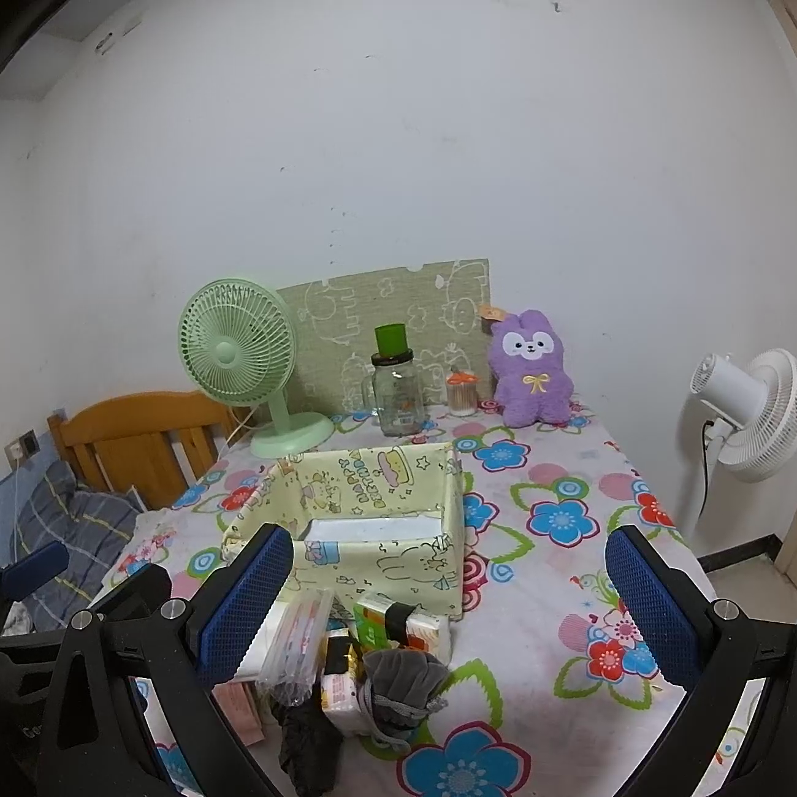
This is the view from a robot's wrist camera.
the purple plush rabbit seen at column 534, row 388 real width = 118 mm
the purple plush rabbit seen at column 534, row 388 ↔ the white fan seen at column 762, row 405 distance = 473 mm
